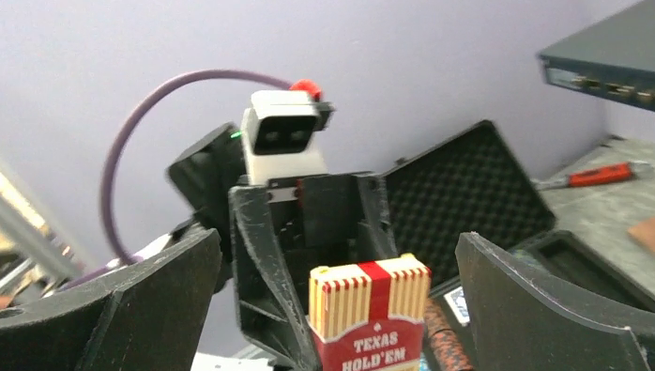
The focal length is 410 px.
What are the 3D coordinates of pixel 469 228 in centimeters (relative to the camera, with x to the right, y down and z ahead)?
(23.4, 7.1, 65.5)

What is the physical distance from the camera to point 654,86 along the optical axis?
33.9 centimetres

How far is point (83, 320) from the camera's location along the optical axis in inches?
3.08

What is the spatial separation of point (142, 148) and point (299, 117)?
1.612 feet

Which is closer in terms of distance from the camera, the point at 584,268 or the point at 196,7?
the point at 584,268

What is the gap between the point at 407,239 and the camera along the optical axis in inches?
26.61

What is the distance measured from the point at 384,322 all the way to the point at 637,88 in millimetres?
330

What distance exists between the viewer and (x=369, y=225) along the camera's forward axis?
28.6 cm

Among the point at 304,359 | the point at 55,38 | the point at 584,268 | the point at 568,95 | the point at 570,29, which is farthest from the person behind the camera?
the point at 568,95

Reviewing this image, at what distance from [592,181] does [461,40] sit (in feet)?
1.143

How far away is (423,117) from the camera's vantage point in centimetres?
74.3

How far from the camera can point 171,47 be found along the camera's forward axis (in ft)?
2.071

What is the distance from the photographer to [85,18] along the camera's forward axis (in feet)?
1.970

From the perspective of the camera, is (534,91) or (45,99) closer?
(45,99)

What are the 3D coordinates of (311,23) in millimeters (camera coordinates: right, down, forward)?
(-25, -259, 653)

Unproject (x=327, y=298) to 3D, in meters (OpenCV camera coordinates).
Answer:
(0.001, 0.058, 0.208)

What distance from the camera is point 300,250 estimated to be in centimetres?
29.3

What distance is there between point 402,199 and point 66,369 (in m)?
0.645

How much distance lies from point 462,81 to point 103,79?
593 millimetres

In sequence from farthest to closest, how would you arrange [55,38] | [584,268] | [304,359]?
[55,38] > [584,268] > [304,359]

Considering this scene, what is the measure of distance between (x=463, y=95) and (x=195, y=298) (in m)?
0.710

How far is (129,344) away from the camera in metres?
0.094
